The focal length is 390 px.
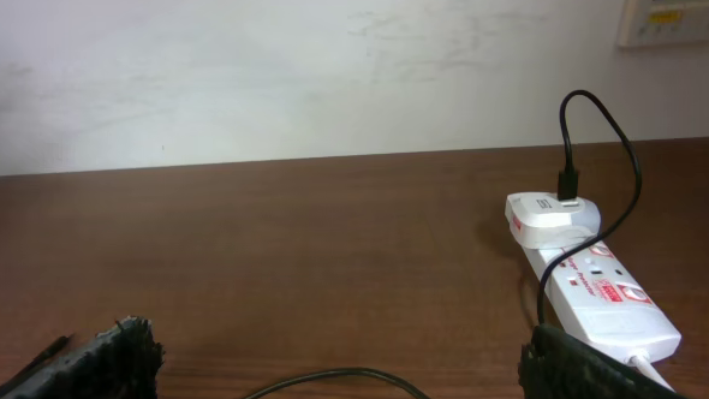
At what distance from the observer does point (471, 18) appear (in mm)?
534

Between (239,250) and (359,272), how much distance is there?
14.0 cm

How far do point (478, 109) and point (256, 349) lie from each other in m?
0.466

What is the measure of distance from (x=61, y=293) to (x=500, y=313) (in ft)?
1.377

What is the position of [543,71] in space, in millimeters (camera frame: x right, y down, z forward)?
(272, -184, 564)

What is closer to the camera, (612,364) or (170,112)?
(612,364)

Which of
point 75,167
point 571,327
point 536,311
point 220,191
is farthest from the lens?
point 75,167

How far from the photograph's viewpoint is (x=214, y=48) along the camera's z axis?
1.840ft

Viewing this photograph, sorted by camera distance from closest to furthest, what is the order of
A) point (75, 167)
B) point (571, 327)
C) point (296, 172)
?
point (571, 327), point (296, 172), point (75, 167)

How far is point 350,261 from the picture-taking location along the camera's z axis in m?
0.398

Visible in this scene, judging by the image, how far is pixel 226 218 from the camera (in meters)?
0.492

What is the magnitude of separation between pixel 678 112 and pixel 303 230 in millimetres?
581

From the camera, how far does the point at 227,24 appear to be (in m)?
0.544

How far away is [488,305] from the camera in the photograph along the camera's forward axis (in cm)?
33.4

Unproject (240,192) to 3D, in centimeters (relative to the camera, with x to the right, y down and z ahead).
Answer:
(-16.2, -0.9, 54.9)

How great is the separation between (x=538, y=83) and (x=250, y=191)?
446 mm

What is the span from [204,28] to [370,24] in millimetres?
237

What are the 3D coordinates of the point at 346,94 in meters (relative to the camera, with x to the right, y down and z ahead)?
(-0.012, -0.159, 0.588)

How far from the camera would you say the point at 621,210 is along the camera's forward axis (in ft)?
1.456

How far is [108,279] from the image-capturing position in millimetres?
399

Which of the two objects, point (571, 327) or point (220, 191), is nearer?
point (571, 327)

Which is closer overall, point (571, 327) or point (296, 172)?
point (571, 327)

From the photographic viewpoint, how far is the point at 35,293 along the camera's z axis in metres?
0.385
